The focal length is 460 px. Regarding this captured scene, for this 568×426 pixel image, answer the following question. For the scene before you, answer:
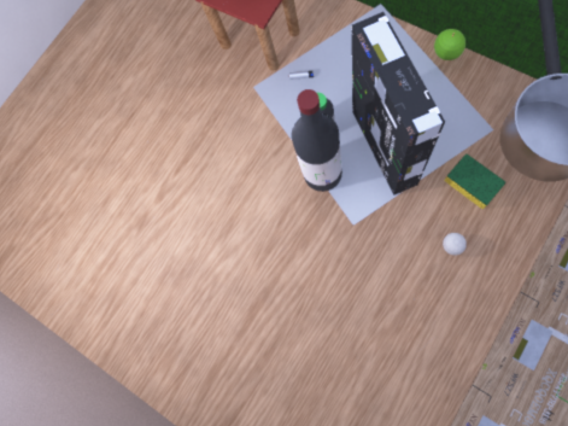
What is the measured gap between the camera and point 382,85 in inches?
24.91

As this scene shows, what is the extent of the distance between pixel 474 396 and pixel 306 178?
99.4 centimetres

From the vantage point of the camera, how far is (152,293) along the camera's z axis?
896mm

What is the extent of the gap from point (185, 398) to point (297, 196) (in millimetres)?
423

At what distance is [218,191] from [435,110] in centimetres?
47.1

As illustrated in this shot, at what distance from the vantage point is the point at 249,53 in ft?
3.273

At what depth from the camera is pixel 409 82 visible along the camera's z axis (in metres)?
0.625

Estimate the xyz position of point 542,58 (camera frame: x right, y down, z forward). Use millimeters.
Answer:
(712, -426, 1244)

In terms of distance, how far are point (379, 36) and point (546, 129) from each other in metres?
0.428

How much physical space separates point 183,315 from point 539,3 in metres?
0.863

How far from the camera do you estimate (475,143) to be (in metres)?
0.875

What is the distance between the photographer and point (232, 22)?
1.024 m

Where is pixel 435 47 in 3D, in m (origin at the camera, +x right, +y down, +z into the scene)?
(0.301, -0.328, 0.902)

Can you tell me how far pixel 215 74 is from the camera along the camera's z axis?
0.997m

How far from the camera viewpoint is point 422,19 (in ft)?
4.538

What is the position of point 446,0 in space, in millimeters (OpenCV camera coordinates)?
(452, -589, 1257)

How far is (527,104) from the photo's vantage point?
0.875 metres
